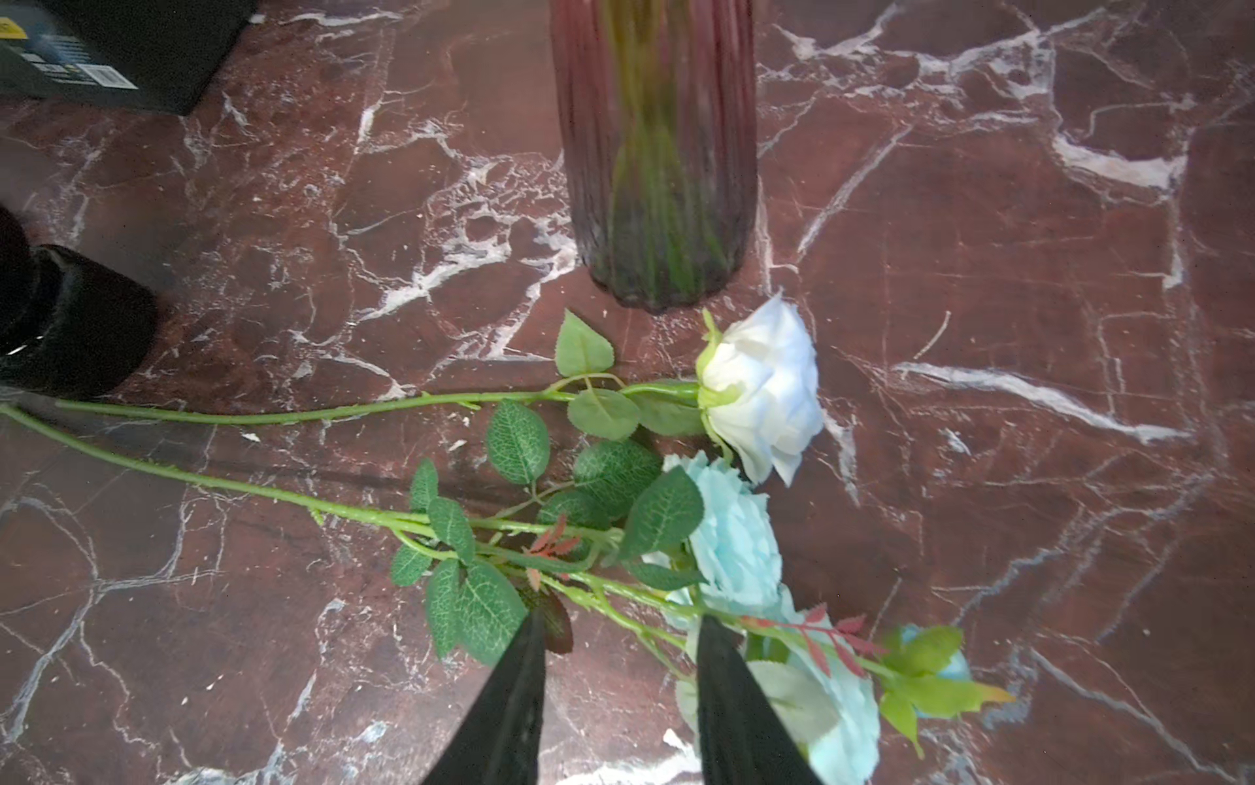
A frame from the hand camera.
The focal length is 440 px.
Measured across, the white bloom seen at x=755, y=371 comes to 5.0cm.
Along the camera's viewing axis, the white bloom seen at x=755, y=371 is 18.5cm out.
